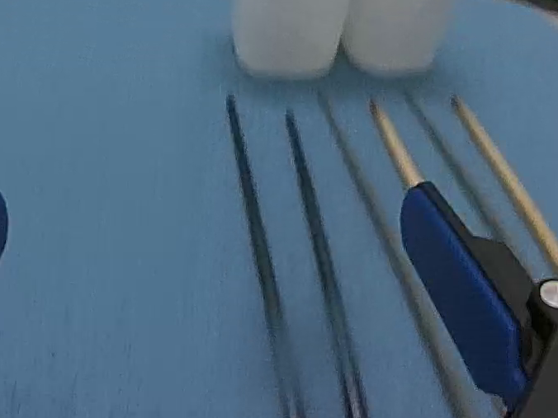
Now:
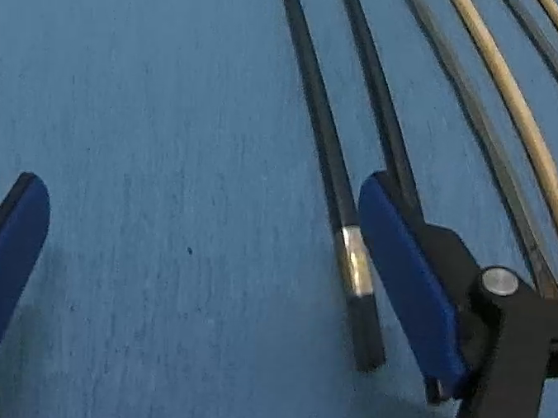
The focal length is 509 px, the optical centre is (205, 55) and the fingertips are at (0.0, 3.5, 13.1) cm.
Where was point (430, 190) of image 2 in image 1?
[382, 407]
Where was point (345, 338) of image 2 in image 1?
out of view
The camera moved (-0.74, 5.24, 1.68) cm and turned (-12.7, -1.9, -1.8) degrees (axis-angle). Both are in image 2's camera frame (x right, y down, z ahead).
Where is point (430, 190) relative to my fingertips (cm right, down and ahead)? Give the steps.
In image 1: (382, 407)
Lens distortion: too large to triangulate
Estimated depth ≈ 15.1 cm
Right of the camera ≈ 7.4 cm
Down from the camera ≈ 4.5 cm
Offset = (right, down, depth) − fingertips = (7.4, 4.5, 15.1) − (0.0, 3.5, 13.1) = (7.4, 1.0, 2.0) cm
Would the fingertips close on that exact spot? no
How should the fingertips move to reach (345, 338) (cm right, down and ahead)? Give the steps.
In image 1: out of view, so can't triangulate
Estimated depth ≈ 11.7 cm
Right of the camera ≈ 3.8 cm
Down from the camera ≈ 7.6 cm
Offset = (right, down, depth) − fingertips = (3.8, 7.6, 11.7) − (0.0, 3.5, 13.1) = (3.8, 4.1, -1.4) cm
Would the fingertips close on that exact spot? no
